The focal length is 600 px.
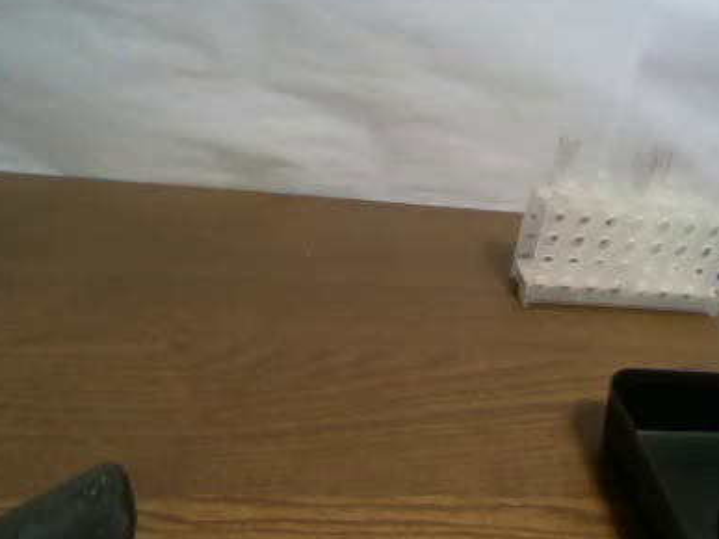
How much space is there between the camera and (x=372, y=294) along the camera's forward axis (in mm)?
477

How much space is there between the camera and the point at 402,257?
1.756 ft

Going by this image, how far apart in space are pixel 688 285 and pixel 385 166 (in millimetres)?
313

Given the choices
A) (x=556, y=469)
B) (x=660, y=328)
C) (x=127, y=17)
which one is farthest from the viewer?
(x=127, y=17)

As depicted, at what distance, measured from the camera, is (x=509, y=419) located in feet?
1.190

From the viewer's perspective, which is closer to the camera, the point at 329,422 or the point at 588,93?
the point at 329,422

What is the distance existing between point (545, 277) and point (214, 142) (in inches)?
13.79

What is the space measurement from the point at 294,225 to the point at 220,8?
20.3cm

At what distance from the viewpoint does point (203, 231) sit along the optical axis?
54.8 centimetres

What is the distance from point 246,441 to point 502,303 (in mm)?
240

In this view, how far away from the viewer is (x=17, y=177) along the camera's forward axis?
613 mm

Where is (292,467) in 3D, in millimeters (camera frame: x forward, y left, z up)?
(320, 34, -104)

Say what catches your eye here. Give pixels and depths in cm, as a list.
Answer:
- white wall [305,56]: 57.5 cm

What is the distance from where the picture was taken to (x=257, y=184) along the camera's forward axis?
25.11 inches

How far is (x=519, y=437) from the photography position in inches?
13.72

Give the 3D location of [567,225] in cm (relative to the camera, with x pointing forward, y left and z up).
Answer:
(45.7, -16.4, 3.4)

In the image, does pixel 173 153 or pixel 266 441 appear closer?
pixel 266 441

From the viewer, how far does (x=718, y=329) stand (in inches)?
18.59
